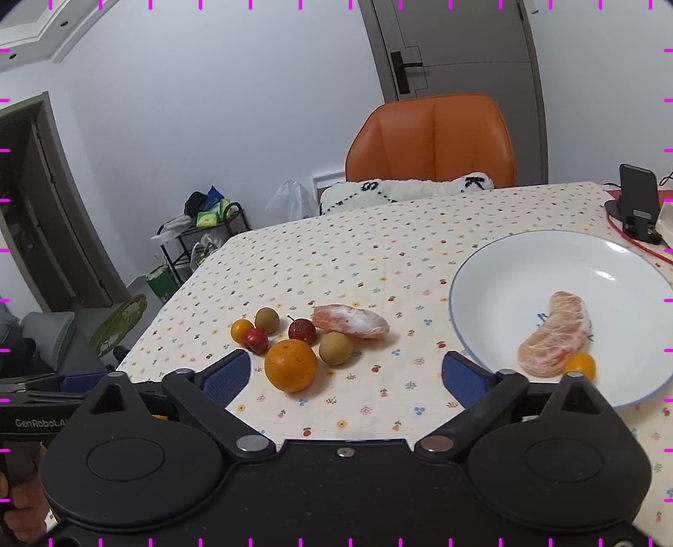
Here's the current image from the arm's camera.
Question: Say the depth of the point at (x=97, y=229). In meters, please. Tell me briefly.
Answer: Roughly 2.01 m.

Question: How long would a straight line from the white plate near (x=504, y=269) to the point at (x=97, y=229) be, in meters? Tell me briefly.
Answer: Close to 2.87 m.

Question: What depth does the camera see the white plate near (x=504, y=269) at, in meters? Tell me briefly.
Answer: I'd say 0.26 m.

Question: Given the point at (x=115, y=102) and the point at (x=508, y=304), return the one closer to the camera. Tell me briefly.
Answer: Looks like the point at (x=508, y=304).

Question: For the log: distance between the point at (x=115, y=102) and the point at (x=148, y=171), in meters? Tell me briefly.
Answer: Just about 0.63 m.

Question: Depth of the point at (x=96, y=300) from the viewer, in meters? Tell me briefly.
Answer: I'd estimate 2.30 m.

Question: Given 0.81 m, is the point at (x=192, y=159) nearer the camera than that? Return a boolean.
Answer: False

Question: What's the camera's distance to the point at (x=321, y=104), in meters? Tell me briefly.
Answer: The depth is 1.50 m.

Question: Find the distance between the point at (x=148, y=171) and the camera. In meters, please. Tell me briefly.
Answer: The point at (x=148, y=171) sits about 1.81 m away.

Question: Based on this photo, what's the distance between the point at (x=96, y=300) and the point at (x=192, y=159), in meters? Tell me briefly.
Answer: It's about 1.78 m.

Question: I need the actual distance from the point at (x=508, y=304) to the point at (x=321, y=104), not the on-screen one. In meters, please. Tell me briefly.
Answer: They're about 1.60 m apart.

